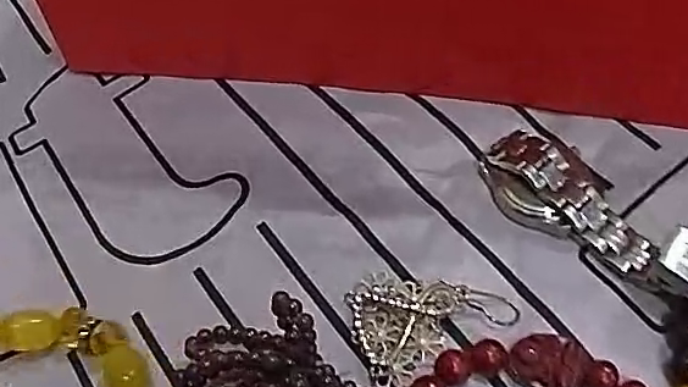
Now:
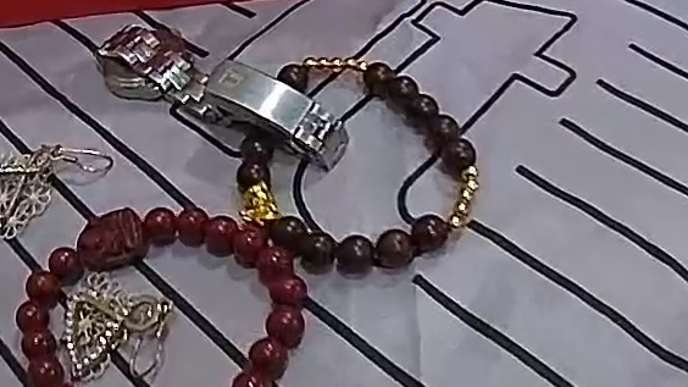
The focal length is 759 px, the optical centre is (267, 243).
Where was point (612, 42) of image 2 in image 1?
out of view
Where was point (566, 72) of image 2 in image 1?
out of view
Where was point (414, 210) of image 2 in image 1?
out of view
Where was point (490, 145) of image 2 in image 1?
out of view
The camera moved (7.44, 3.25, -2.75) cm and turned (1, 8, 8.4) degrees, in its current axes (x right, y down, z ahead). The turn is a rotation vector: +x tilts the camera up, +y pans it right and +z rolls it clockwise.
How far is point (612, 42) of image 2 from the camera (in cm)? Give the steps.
Match in image 1: out of view, so can't triangulate
Depth ≈ 18.6 cm
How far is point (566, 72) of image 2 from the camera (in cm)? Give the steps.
Match in image 1: out of view, so can't triangulate
Depth ≈ 18.2 cm
